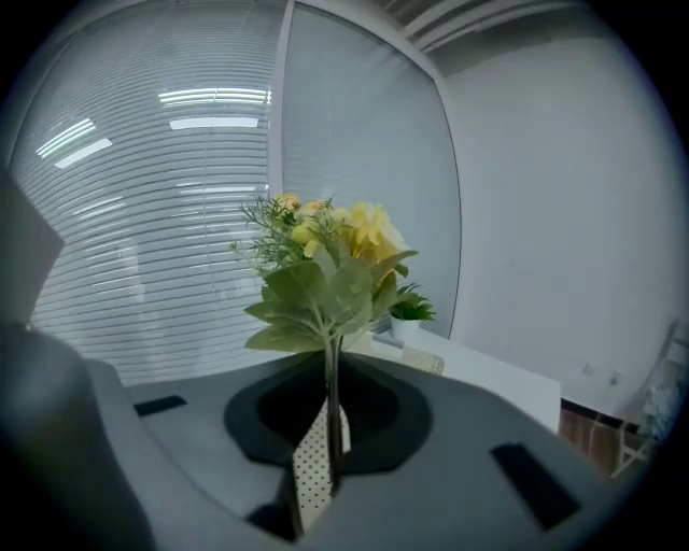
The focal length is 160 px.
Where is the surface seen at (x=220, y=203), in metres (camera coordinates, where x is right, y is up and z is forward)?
(-0.276, 0.165, 0.308)

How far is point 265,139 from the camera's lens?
32.5 cm

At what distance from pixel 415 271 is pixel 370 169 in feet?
1.481

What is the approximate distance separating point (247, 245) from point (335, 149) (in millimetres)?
378

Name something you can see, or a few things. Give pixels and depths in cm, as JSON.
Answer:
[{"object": "small potted green plant", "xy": [411, 309], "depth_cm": 49.5}]

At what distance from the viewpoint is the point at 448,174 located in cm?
75.4

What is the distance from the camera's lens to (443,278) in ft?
2.708

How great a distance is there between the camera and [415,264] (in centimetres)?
67.1

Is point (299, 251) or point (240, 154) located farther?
point (240, 154)

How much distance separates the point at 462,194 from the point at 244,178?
3.871ft

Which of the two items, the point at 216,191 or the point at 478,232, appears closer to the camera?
the point at 216,191

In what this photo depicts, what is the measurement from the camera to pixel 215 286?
0.327m

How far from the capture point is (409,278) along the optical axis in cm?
66.2

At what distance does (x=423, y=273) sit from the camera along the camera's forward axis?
716mm

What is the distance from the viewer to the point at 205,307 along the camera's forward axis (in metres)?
0.317

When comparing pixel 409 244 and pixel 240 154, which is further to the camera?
pixel 409 244

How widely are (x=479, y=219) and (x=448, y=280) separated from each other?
0.470m

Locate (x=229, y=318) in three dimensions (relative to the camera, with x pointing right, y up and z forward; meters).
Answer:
(-0.271, -0.105, 0.350)
